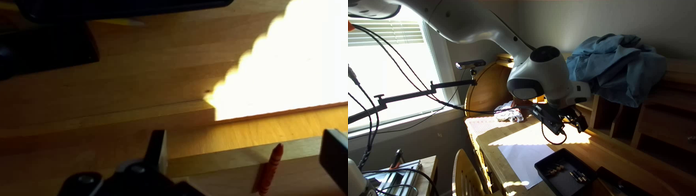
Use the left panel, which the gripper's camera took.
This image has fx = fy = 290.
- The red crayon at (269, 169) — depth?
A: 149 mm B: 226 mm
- B
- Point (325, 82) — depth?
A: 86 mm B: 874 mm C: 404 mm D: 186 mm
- C
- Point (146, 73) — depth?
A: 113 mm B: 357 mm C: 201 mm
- B
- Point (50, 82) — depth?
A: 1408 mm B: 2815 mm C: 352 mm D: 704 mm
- C
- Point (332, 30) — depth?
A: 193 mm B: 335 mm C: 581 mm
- B
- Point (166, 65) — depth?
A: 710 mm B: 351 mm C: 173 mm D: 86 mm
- B
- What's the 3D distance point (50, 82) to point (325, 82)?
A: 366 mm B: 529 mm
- A
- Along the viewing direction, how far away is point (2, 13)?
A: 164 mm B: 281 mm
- B
